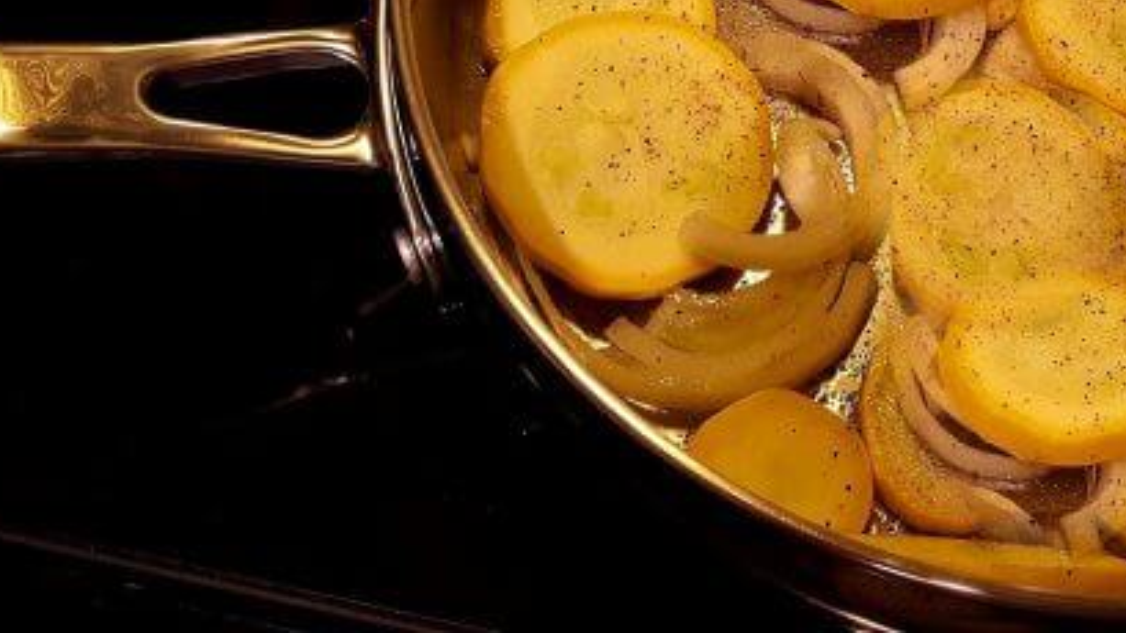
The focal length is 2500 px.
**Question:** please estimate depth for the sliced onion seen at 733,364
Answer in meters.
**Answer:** That's 0.503 m.

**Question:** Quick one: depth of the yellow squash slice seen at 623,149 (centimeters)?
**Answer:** It's about 51.6 cm away.

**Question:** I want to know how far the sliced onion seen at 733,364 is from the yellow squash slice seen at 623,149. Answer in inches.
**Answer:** 2.0 in or so.

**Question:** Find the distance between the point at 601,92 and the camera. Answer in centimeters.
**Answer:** The depth is 52.0 cm.

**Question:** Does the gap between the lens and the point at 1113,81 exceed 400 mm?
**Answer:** yes

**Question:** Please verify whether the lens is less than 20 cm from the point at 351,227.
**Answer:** no

